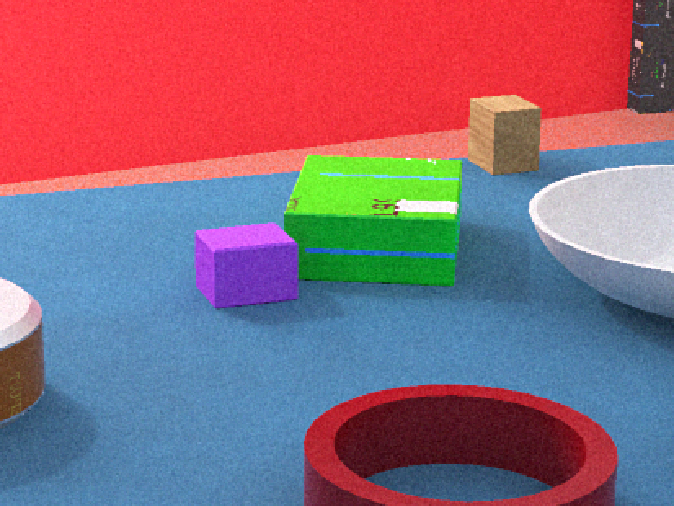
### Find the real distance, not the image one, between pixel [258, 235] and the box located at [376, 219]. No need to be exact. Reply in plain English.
The distance is about 5 centimetres.

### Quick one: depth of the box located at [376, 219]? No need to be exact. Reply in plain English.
Maybe 76 centimetres.

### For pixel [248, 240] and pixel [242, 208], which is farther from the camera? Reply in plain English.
Farther: pixel [242, 208]

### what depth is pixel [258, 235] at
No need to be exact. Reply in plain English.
Somewhere near 75 centimetres.

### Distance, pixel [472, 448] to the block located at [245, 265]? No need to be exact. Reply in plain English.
About 16 centimetres.

